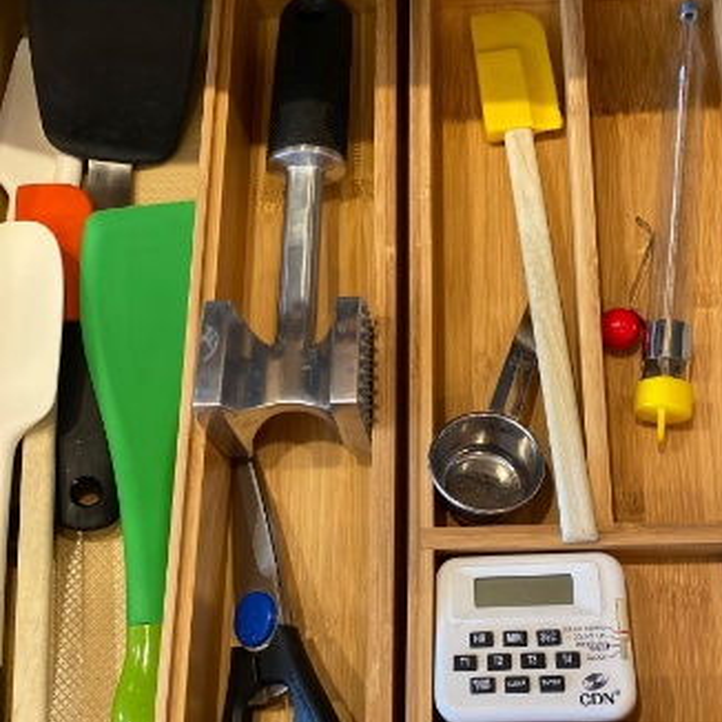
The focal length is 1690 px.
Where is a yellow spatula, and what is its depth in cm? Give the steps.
Position in the image: (519, 125)
Edge pixels: (506, 9), (581, 541)
Apparent span = √((581 - 506)² + (541 - 9)²) = 537 px
Real span ≈ 22.6 cm
Depth = focal length × real span / apparent span = 1690 × 22.6 / 537 = 71.1 cm
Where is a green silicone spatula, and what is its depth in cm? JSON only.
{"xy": [140, 455], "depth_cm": 65.7}
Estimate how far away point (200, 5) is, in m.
0.72
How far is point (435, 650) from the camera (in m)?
0.62
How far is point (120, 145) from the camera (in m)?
0.72
